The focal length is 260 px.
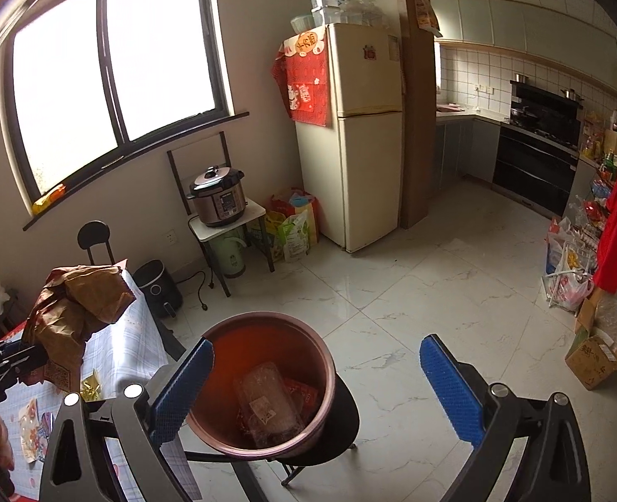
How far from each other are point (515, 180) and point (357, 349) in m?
2.438

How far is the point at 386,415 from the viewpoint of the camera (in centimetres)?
83.9

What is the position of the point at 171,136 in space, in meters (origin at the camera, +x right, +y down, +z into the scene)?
(-0.784, -0.667, 1.214)

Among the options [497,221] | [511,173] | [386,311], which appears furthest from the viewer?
[511,173]

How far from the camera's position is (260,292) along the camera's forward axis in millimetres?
1484

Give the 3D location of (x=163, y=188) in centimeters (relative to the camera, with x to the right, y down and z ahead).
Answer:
(-86.6, -38.0, 133.1)

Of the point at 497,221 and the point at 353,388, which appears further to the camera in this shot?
the point at 497,221

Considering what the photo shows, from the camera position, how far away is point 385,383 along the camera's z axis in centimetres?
95.3

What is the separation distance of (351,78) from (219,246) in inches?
45.86

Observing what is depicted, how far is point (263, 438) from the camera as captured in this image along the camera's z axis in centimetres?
40.7

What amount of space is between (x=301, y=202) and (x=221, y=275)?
69.3 cm

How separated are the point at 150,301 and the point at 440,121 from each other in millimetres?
2380

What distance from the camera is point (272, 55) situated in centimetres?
128.6

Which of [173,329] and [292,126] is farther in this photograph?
[292,126]

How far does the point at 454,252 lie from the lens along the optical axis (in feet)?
5.127

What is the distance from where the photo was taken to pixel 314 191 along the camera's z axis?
166.2 centimetres

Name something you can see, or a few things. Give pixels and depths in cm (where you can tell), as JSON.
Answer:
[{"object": "red wrapper", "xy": [306, 397], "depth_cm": 46.3}, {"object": "fridge", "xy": [358, 153], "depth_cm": 128.0}, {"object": "clear plastic container", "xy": [268, 403]}, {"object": "pink bin", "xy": [249, 349], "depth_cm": 46.9}, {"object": "black stool", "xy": [345, 412], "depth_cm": 50.4}]

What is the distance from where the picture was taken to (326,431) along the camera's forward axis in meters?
0.473
